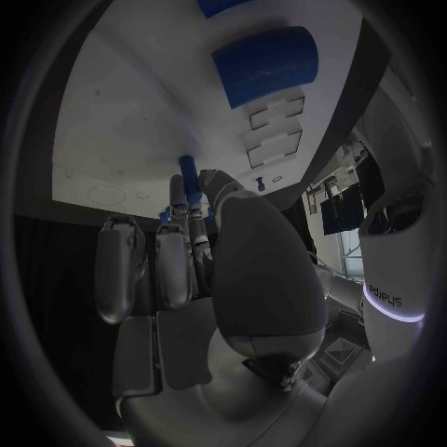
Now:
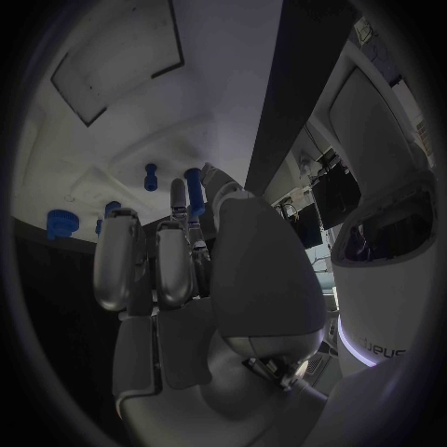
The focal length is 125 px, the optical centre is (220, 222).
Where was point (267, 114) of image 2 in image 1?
[320, 147]
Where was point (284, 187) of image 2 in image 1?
[328, 166]
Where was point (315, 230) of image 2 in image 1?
[358, 209]
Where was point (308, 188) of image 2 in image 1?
[352, 167]
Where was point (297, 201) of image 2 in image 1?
[341, 181]
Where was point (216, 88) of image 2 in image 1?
[299, 145]
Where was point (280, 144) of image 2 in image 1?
[326, 157]
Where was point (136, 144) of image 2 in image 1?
[257, 168]
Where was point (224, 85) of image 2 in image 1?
[303, 143]
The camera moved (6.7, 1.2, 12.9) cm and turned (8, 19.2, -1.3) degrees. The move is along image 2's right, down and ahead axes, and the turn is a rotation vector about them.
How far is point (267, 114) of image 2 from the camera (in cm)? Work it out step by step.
Same point in image 1: (320, 147)
Lens distortion: too large to triangulate
Depth ≈ 10.5 cm
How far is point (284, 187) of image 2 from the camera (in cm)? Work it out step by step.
Same point in image 1: (328, 166)
Lens distortion: too large to triangulate
Depth ≈ 106.8 cm
